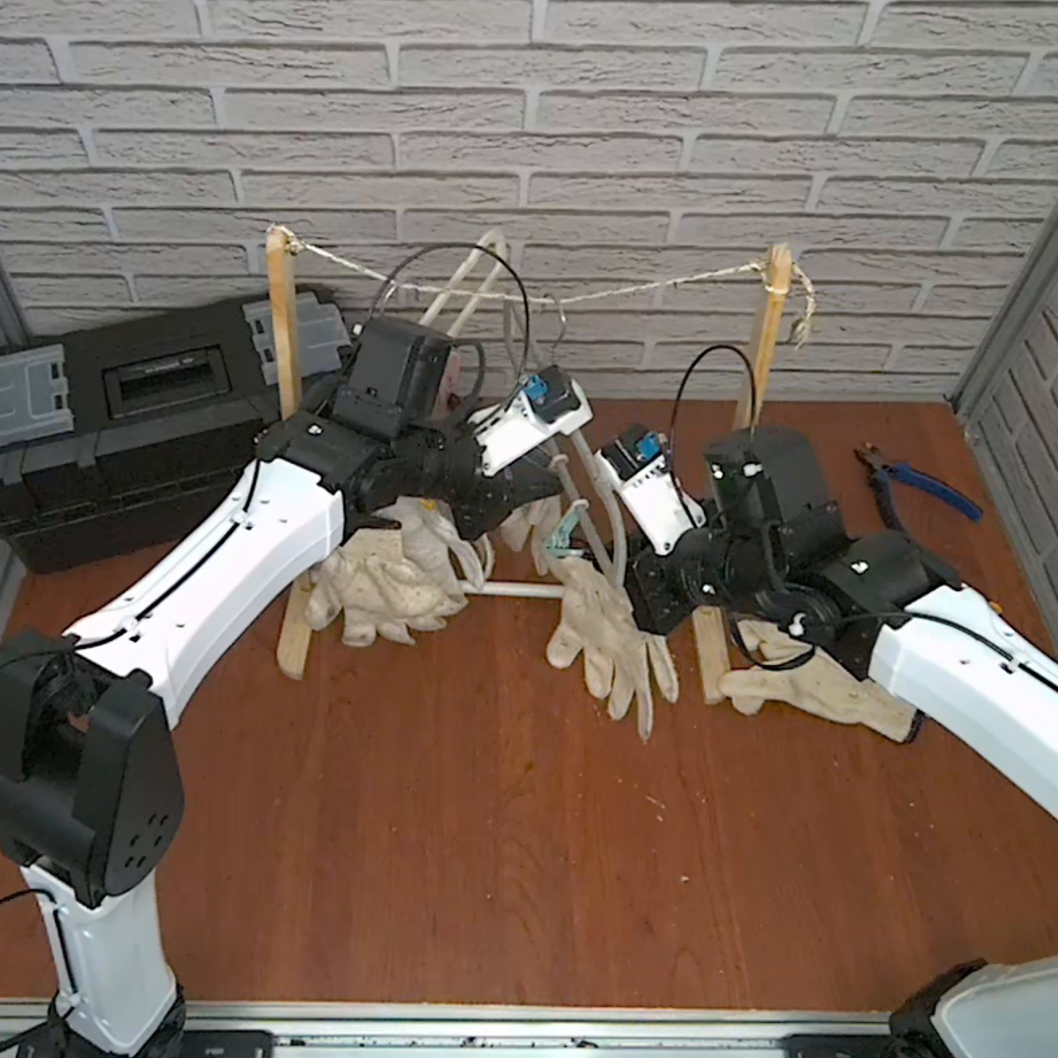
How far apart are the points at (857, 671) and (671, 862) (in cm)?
37.6
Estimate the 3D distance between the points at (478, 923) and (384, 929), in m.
0.081
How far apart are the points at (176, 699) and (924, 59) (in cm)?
90.1
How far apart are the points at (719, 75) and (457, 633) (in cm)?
61.3
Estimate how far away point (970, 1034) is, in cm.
62.7
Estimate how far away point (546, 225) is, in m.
1.087
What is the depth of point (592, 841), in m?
0.881
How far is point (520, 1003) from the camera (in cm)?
80.0
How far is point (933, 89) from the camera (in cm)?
95.9
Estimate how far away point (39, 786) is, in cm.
50.2
